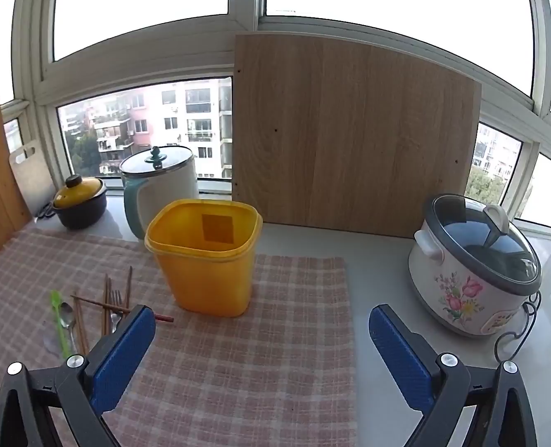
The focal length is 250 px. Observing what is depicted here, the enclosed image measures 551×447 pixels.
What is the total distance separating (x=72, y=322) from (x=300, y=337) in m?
0.380

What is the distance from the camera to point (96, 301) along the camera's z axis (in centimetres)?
35.0

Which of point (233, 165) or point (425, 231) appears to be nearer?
point (425, 231)

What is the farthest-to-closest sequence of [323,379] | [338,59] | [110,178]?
1. [110,178]
2. [338,59]
3. [323,379]

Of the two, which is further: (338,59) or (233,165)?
(233,165)

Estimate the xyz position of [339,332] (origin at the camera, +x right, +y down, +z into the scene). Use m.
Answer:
(0.097, 0.160, 0.344)

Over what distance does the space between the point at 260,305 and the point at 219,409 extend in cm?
17.7

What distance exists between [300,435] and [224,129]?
0.648 meters

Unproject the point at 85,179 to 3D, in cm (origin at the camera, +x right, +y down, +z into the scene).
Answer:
(-50.0, -12.2, 52.8)

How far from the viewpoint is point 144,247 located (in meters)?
0.475

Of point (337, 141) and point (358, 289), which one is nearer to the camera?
point (358, 289)

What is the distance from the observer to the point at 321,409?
24.4 centimetres

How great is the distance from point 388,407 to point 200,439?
0.238 m

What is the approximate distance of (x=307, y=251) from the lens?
1.638 feet

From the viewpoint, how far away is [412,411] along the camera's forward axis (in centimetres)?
23.2

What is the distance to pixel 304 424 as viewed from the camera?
22.8 cm

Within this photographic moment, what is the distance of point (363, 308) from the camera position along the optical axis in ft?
1.263

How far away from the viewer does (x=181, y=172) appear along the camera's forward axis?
1.565ft

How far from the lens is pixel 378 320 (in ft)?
0.328

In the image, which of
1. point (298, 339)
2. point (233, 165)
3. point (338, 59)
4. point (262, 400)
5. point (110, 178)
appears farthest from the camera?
point (110, 178)

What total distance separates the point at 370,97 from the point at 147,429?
645 millimetres

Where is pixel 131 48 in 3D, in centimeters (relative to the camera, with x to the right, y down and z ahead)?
(-33.2, -42.4, 42.4)

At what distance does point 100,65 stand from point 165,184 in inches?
15.97
